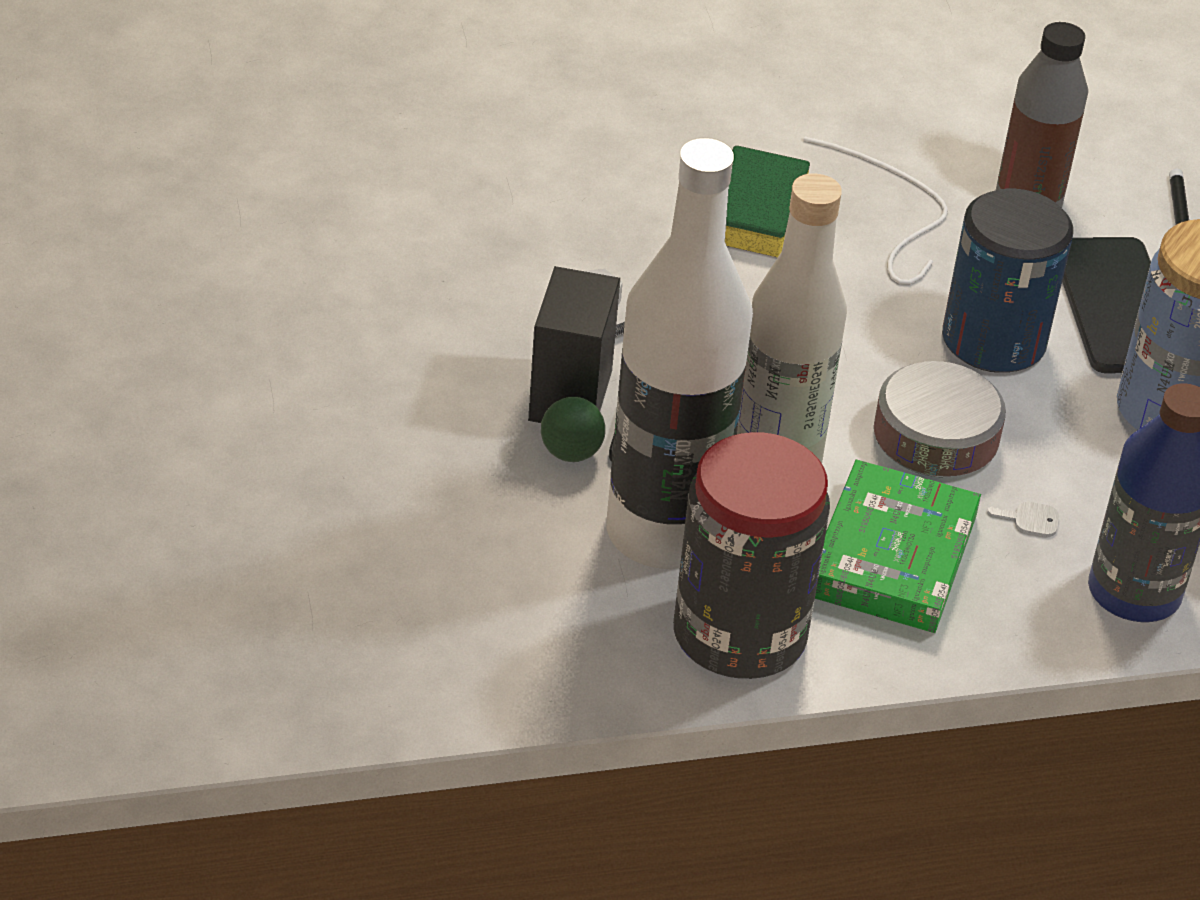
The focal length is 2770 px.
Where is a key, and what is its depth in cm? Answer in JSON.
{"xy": [1031, 518], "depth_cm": 181.2}
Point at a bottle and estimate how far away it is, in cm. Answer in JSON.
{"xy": [1046, 116], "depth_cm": 198.2}
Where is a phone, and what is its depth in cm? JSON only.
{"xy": [1106, 295], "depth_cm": 197.6}
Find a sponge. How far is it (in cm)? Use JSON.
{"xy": [760, 199], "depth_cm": 200.4}
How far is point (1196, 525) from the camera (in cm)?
170.3
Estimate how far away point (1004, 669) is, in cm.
171.8
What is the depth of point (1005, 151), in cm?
203.0
